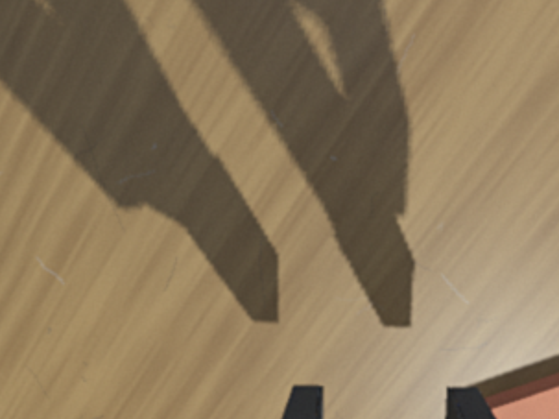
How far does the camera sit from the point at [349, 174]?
153 millimetres
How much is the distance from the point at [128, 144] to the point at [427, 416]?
131 millimetres
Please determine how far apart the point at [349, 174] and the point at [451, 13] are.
53 millimetres
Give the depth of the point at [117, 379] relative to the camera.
179 millimetres
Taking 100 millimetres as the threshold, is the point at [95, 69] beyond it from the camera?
Yes
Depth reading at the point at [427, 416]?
164 millimetres
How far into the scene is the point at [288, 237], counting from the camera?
160 millimetres
